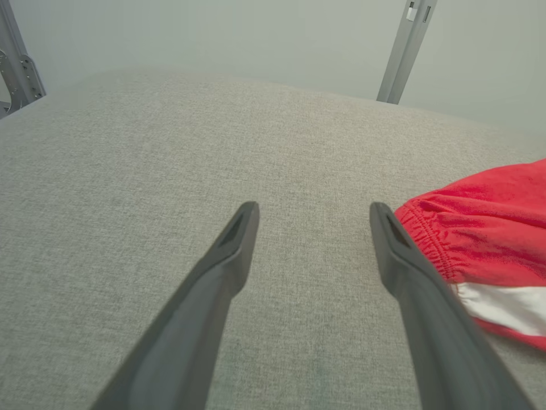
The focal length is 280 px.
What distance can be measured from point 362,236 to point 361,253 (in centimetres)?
1.7

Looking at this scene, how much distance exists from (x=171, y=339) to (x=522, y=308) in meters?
0.204

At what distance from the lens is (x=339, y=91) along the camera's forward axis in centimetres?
74.2

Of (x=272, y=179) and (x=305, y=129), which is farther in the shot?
(x=305, y=129)

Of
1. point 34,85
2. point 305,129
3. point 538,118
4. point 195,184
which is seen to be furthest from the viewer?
point 34,85

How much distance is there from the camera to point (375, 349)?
16.2 centimetres

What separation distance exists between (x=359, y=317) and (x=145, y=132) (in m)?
0.263

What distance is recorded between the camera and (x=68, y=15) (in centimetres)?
71.3

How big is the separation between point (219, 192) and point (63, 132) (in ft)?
0.596

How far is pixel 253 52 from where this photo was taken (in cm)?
71.2

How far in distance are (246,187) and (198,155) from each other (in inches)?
2.46

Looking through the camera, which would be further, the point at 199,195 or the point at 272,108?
the point at 272,108

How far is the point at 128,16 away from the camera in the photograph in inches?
27.48

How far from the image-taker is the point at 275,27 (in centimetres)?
66.6

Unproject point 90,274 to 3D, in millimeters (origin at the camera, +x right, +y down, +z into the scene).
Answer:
(-112, 43, 183)

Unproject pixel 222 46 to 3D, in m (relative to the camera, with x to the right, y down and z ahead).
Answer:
(-0.130, -0.408, 0.713)

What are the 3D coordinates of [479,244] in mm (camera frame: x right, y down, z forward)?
(128, 25, 158)

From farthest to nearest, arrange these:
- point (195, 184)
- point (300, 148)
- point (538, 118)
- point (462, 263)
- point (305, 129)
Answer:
1. point (538, 118)
2. point (305, 129)
3. point (300, 148)
4. point (195, 184)
5. point (462, 263)

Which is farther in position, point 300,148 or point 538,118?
point 538,118

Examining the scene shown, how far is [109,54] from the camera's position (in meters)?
0.767

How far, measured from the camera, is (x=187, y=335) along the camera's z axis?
6.6 centimetres

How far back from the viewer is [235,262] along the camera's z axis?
85 mm

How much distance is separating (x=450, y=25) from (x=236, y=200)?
73.5 centimetres
